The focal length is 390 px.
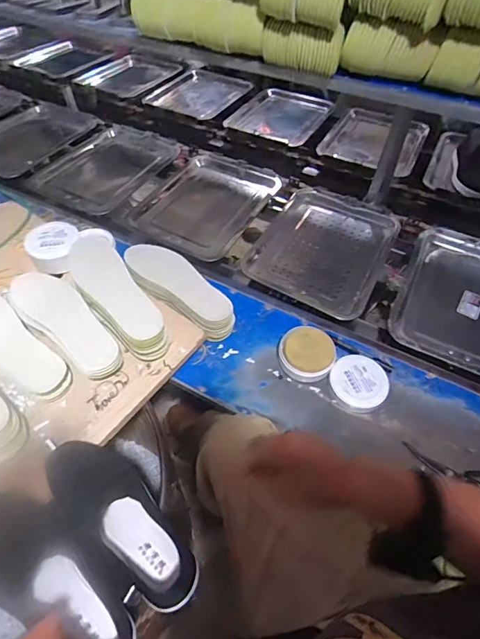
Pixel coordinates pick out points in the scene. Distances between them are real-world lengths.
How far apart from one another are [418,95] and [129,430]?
3.119ft

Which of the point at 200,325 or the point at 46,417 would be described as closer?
the point at 46,417

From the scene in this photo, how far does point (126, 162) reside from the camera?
1.165 metres

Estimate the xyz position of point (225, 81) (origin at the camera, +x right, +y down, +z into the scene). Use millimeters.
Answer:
(-58, -929, 1513)

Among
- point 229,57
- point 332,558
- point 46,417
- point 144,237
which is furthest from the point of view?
point 144,237

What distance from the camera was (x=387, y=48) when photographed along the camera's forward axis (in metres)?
0.595

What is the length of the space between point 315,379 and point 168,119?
1.029 meters

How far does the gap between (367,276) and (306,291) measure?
16.1cm

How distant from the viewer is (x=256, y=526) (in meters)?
0.524

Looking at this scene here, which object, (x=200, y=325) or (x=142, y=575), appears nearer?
(x=142, y=575)

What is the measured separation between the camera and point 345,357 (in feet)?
2.391

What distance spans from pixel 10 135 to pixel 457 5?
1.263 meters

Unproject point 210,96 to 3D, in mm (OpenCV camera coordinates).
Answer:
(-113, -856, 1489)

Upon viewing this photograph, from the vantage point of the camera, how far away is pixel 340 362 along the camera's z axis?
0.721m

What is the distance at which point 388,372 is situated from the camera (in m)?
0.727

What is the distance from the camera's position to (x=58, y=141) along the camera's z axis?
4.077 feet

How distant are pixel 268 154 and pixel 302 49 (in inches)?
22.48

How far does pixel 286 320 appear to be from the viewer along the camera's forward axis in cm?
80.3

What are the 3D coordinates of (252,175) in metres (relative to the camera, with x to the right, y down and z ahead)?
(0.032, -0.383, 1.036)

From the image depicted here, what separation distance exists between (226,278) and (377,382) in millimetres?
385

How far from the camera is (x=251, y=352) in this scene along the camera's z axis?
2.490ft

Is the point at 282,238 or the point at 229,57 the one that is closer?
the point at 229,57

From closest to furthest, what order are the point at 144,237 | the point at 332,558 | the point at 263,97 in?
the point at 332,558 → the point at 144,237 → the point at 263,97
